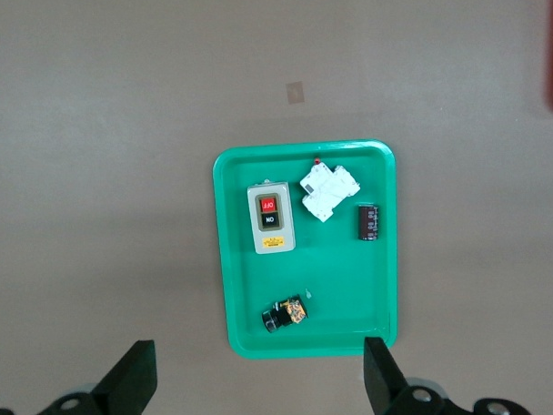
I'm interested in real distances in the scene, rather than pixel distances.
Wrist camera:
What distance is there between the spot at (247, 56) and the spot at (346, 379)? A rough figure will do. Say it as you would aloud.
Answer: fifty-four centimetres
How far away does the spot at (397, 275) sit from the point where this was shot? A rough figure will do. Say it as you would aloud.
Answer: fifty-two centimetres
Compute the depth of the spot at (292, 251) in camera coordinates. A rough figure will do. Say it as you would aloud.
Answer: fifty-five centimetres
Along the viewing direction, how far away is the spot at (247, 56)? A rough figure will do. Say it as you would aloud.
Answer: fifty-one centimetres
Estimate, in the real 3D scene, the distance from the spot at (270, 189) to the spot at (292, 251). A rough figure will do. Say it as you would aloud.
Answer: twelve centimetres
What's the camera depth reading for the spot at (346, 379)? A rough figure will do. Say it as you would aloud.
Answer: fifty-eight centimetres
